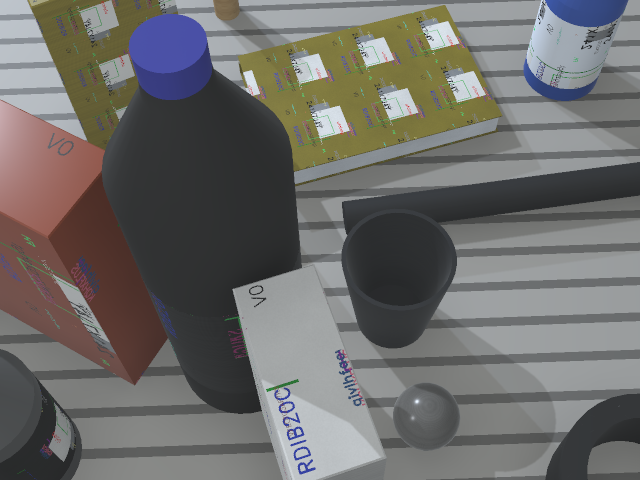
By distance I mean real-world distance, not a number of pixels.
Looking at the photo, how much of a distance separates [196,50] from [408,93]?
1.235ft

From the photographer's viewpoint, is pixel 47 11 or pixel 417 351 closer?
pixel 47 11

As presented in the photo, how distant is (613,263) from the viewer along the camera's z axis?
633 mm

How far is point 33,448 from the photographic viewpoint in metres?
0.497

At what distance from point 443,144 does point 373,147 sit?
62mm

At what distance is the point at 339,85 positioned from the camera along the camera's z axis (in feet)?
2.273

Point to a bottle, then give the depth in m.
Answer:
(201, 202), 0.371 m

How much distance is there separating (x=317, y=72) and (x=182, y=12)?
149 millimetres

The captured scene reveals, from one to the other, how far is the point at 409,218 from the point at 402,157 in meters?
0.132

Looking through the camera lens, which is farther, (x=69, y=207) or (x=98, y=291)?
(x=98, y=291)

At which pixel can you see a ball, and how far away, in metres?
[426,416], 0.537 metres

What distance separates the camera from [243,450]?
571 millimetres

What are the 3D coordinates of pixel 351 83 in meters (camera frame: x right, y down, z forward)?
(0.025, -0.124, 0.694)

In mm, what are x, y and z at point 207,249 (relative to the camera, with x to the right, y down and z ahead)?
(-50, 4, 387)

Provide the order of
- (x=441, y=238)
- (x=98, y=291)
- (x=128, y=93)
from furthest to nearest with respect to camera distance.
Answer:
1. (x=128, y=93)
2. (x=441, y=238)
3. (x=98, y=291)

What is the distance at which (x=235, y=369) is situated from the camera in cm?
51.3

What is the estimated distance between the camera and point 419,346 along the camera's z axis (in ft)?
1.983

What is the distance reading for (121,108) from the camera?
65.8cm

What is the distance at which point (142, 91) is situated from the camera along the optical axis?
34.6 centimetres
